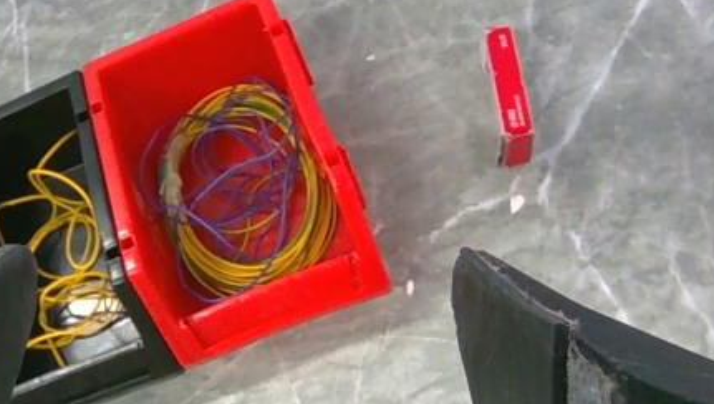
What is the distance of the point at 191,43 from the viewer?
41.0 cm

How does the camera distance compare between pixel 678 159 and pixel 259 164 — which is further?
pixel 259 164

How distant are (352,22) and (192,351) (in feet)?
0.79

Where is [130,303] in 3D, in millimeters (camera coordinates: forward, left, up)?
(362, 117, -53)

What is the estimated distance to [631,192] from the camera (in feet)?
1.33

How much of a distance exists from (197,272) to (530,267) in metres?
0.19

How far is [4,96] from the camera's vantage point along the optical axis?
515 millimetres

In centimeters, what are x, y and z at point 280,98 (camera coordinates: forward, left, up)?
(44.6, 4.9, 6.5)

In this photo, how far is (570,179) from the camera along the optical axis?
413mm

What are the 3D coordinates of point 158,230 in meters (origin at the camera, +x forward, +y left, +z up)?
(0.404, 0.115, -0.017)

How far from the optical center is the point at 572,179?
1.356 ft

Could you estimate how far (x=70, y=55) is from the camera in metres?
0.52

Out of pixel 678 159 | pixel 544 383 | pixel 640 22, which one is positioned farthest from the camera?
pixel 640 22

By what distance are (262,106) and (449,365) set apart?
0.19 metres

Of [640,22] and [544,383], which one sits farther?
[640,22]

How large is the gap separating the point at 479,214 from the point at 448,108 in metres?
0.07

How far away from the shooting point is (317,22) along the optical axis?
0.48 metres

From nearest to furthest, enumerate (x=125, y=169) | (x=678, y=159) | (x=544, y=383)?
(x=544, y=383) < (x=125, y=169) < (x=678, y=159)

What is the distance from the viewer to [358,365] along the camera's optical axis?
39.5 centimetres

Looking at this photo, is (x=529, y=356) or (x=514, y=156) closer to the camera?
(x=529, y=356)

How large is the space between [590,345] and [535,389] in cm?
1.7

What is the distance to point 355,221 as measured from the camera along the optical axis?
0.35 m

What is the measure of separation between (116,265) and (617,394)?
1.026 ft
